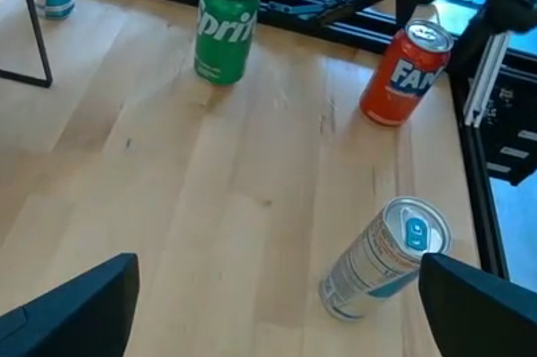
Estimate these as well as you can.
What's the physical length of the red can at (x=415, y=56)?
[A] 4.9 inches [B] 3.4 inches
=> A
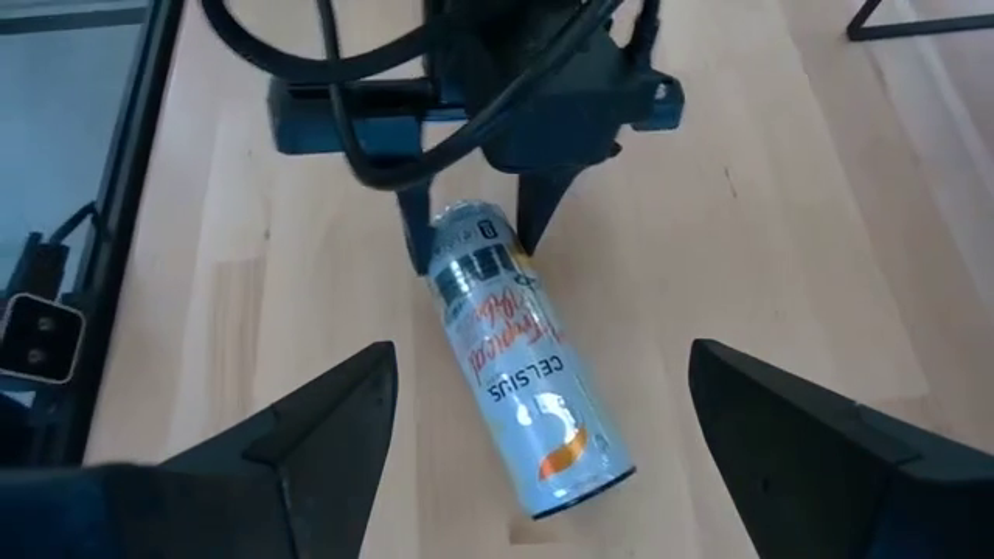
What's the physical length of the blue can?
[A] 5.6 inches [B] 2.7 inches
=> A
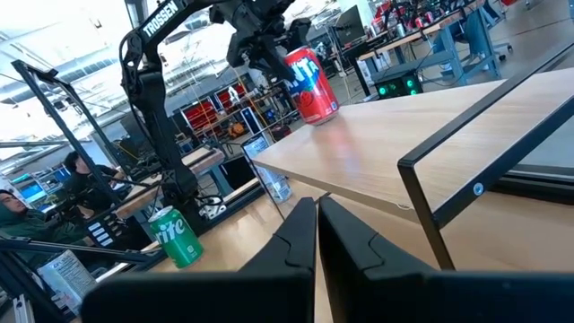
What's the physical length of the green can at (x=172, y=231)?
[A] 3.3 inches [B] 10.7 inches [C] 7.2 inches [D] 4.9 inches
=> D
